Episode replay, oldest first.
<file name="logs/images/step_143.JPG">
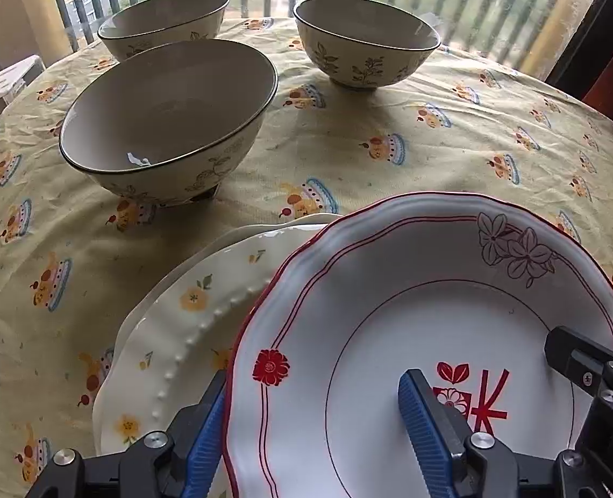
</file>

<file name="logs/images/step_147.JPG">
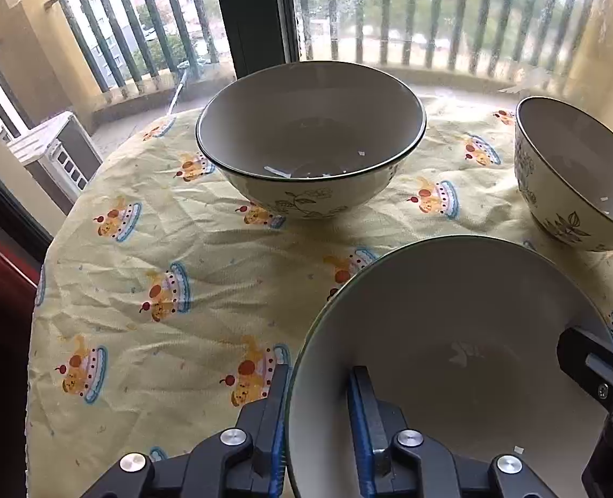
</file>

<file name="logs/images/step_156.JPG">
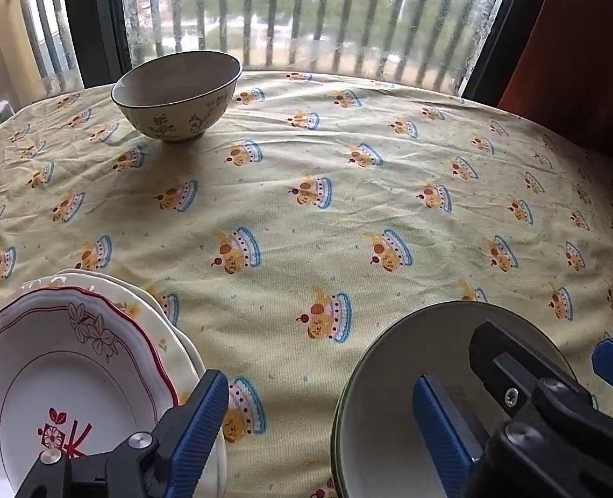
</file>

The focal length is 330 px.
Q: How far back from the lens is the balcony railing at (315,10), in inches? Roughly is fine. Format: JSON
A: {"result_in": 20}
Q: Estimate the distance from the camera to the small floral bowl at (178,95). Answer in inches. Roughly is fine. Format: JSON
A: {"result_in": 12}
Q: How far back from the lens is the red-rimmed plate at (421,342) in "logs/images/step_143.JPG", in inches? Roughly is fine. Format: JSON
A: {"result_in": 5}
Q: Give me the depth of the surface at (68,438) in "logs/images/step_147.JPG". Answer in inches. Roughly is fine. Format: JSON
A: {"result_in": 5}
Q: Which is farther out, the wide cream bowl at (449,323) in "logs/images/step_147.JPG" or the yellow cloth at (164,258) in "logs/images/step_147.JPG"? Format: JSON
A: {"result": "yellow cloth"}
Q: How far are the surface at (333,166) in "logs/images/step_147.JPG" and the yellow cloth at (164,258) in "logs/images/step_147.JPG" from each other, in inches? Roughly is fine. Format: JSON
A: {"result_in": 5}
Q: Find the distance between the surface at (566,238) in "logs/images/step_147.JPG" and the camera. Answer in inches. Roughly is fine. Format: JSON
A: {"result_in": 6}
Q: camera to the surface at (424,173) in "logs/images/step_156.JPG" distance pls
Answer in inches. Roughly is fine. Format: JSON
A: {"result_in": 13}
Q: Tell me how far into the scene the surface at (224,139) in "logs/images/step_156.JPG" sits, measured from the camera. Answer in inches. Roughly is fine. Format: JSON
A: {"result_in": 13}
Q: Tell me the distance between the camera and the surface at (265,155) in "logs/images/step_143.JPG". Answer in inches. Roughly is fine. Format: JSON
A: {"result_in": 9}
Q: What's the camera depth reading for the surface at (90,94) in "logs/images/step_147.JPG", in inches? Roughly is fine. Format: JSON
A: {"result_in": 68}
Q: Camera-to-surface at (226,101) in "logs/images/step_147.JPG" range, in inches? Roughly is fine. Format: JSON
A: {"result_in": 8}
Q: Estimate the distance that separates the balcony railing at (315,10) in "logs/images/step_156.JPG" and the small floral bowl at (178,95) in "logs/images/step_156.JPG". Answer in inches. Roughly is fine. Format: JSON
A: {"result_in": 15}
